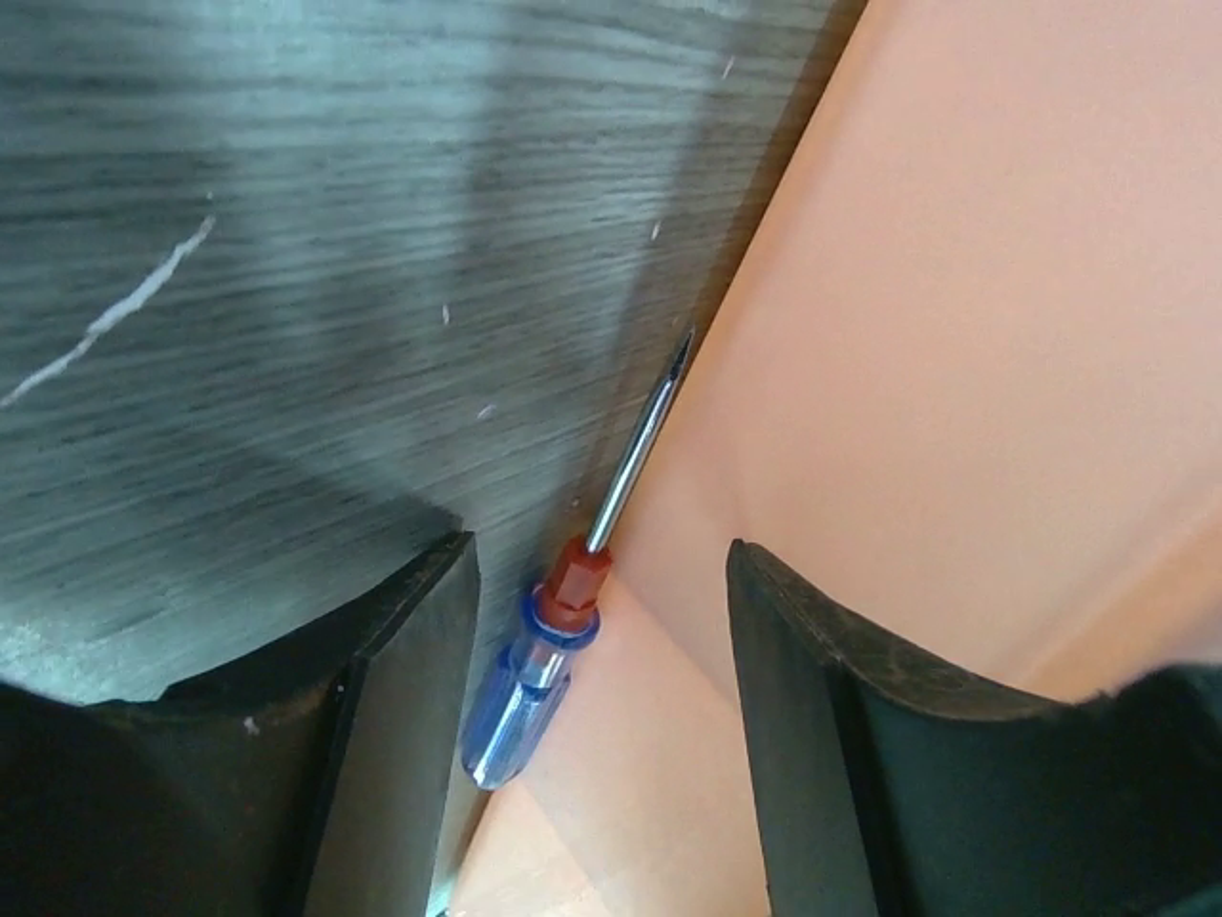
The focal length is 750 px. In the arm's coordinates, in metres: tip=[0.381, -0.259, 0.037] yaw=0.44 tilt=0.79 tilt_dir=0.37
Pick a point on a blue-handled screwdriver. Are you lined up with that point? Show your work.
Blue-handled screwdriver: at (524, 688)
Where the gripper would land if lowered vertically: (536, 489)
Offset right in the picture ≈ -0.019 m
Offset up in the picture ≈ -0.060 m
Picture right, in the arm's axes = (cos(yaw), sin(yaw)) = (cos(0.44), sin(0.44)) = (0.905, 0.426)
Picture up, in the arm's axes = (-sin(yaw), cos(yaw)) = (-0.426, 0.905)
Move = offset right * picture right + offset up * picture up = -0.019 * (0.905, 0.426) + (-0.060) * (-0.426, 0.905) = (0.008, -0.062) m
Target = tip + move = (0.381, -0.259) + (0.008, -0.062) = (0.389, -0.321) m
Distance to move = sqrt(0.008^2 + (-0.062)^2) = 0.063 m
Lined up (within 0.02 m)? 0.063 >= 0.02, so no
